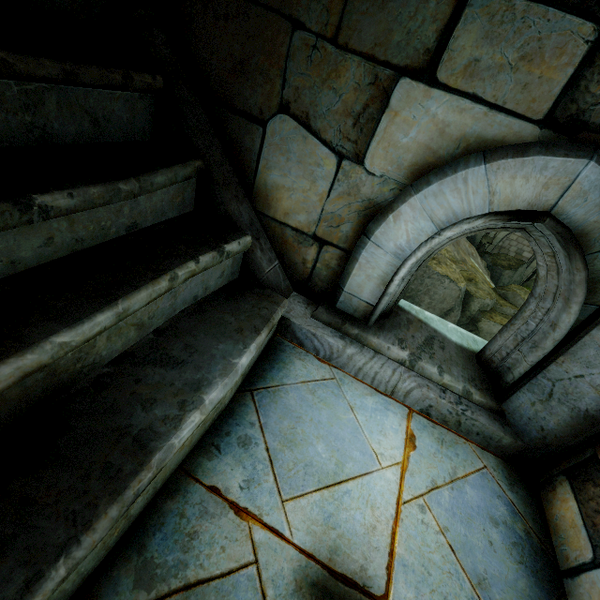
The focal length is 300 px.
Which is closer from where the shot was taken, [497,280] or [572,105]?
[572,105]

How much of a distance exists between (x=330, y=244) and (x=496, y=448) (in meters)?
1.44

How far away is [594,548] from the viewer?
3.87ft

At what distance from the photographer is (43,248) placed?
3.29ft

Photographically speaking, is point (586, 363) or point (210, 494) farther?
point (586, 363)

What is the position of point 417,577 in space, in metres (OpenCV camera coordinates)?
(0.43, 1.01, 1.09)

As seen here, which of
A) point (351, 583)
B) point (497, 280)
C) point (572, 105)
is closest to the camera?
point (351, 583)

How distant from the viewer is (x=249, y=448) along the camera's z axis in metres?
1.26

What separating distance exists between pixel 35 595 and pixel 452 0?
216 centimetres

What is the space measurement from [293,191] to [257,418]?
1234 mm

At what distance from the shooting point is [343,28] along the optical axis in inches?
51.4

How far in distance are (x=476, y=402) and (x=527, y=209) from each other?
40.4 inches

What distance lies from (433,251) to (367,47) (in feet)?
3.33

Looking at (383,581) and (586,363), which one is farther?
(586,363)

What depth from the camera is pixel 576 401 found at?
1372 mm

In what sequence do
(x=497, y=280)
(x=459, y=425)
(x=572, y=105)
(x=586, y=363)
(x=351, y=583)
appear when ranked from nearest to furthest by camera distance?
1. (x=351, y=583)
2. (x=572, y=105)
3. (x=586, y=363)
4. (x=459, y=425)
5. (x=497, y=280)

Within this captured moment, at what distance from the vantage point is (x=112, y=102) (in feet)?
4.16

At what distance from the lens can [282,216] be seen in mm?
1833

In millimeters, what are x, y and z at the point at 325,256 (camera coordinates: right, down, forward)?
(159, -268, 1848)

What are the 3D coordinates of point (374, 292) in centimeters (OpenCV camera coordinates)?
(44, -5, 178)

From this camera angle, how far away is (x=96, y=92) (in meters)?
1.19

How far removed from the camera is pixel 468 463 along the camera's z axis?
1.53 meters

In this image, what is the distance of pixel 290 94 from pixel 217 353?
1.32 metres
